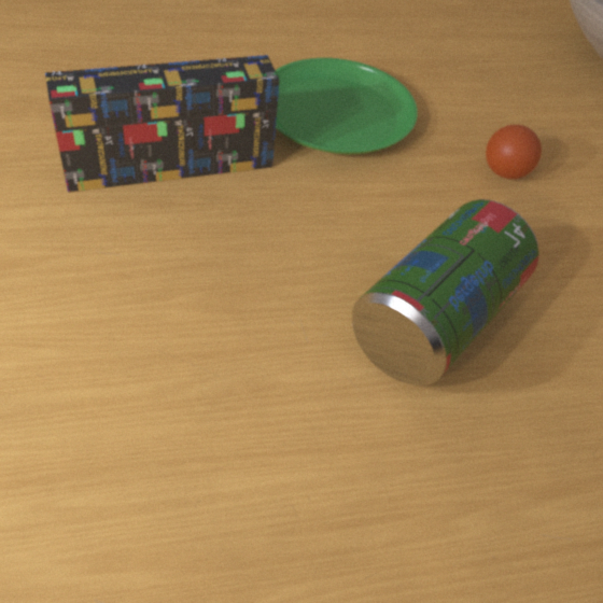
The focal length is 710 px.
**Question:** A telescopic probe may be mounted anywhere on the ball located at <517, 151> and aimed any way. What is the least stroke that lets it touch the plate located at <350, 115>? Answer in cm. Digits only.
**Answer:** 6.1

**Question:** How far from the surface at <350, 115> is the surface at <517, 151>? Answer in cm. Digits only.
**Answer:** 14.5

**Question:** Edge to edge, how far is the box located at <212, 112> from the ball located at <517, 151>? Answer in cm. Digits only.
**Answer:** 17.0

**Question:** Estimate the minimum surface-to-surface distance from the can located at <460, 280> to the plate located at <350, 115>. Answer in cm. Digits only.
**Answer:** 10.6

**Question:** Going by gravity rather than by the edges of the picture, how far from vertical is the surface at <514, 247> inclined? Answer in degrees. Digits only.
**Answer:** 54

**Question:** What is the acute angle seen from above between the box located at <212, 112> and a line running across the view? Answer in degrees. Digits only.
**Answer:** 17

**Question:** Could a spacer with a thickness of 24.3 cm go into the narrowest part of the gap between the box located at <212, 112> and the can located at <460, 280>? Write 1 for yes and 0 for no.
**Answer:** 0

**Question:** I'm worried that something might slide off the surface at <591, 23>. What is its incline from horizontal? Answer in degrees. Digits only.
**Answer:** 60

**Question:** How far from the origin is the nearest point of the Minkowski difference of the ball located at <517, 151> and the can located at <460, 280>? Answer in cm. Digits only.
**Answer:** 9.2

